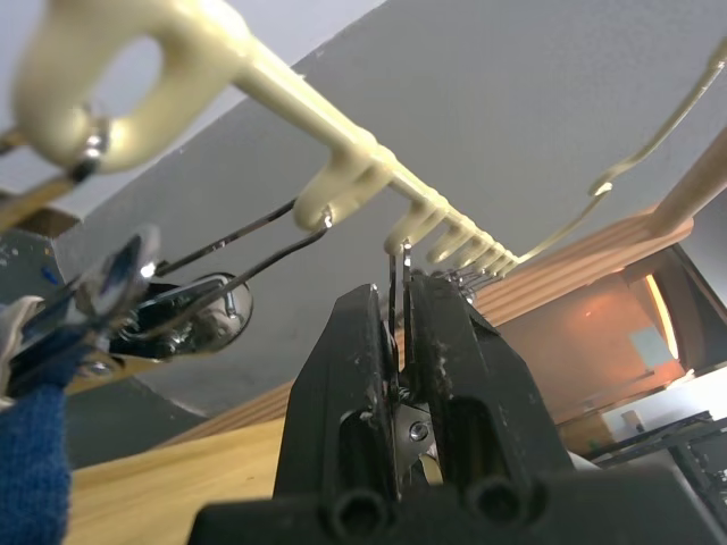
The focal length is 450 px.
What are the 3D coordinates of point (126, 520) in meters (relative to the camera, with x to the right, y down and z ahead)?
(-0.160, 0.167, 0.299)

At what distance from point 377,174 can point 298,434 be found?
0.056 meters

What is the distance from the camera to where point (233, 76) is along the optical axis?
64 millimetres

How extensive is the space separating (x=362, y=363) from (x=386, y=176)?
0.147 feet

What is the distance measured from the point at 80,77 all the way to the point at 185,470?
368 mm

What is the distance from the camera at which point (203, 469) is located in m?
0.378

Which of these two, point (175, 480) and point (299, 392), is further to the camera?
point (175, 480)

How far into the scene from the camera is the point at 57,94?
6.6 centimetres

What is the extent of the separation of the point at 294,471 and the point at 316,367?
0.017 meters

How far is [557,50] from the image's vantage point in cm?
67.2

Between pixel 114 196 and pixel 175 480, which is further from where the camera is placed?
pixel 114 196

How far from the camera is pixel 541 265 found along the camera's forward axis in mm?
461

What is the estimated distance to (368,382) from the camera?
0.068 meters

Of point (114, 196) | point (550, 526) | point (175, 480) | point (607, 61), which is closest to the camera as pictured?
point (550, 526)

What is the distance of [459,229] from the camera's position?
15.8 cm

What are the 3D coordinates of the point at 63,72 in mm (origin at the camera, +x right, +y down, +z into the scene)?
(-43, -29, 64)

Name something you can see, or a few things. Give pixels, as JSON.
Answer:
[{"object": "clip", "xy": [408, 295]}]

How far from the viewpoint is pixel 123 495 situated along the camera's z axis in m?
0.304
